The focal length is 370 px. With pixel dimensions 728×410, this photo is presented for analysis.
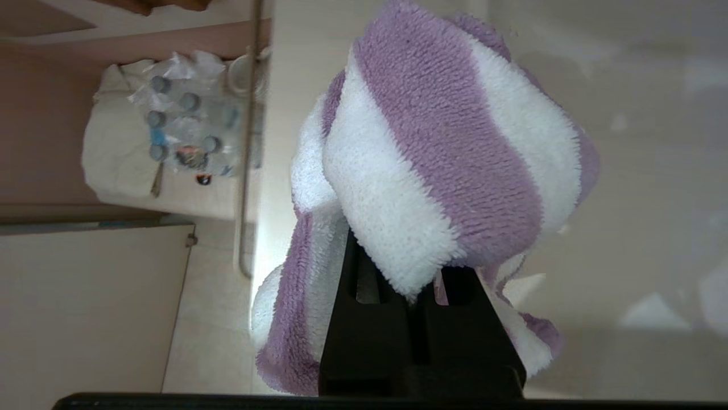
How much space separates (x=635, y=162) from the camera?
0.335m

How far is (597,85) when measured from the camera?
0.345 meters

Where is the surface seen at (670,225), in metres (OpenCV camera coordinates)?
(0.271, 0.013, 0.324)

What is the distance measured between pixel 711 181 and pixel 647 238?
6.9 centimetres

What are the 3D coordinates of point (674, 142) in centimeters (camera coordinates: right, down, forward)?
(27.7, -6.1, 32.6)

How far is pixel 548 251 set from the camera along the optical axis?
1.150 feet

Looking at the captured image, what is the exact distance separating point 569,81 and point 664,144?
0.101m

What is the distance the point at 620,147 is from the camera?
34.0cm

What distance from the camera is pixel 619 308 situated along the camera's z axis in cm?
32.9

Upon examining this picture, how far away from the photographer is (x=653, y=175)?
330mm

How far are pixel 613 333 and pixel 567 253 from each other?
0.080m

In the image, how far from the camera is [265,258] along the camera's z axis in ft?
1.343

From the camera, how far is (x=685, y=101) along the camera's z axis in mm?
324

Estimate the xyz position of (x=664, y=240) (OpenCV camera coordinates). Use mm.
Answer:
(266, 27, 324)

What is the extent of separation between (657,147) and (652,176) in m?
0.027

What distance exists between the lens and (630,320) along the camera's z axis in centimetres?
32.6
